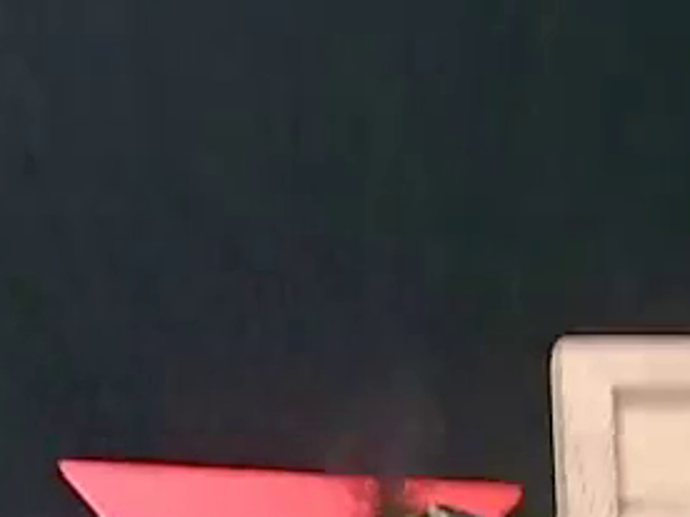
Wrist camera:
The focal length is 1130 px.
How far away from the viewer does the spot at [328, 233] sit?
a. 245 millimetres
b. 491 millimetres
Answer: a
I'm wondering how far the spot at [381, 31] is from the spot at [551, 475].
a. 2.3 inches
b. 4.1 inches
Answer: b
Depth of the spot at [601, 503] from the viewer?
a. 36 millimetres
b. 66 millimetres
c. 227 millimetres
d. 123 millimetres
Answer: c
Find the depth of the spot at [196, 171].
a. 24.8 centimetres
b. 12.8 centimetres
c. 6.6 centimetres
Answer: a
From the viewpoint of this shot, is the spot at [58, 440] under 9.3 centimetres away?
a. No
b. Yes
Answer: a
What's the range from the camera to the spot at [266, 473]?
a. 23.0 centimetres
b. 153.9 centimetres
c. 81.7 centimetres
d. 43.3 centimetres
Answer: a
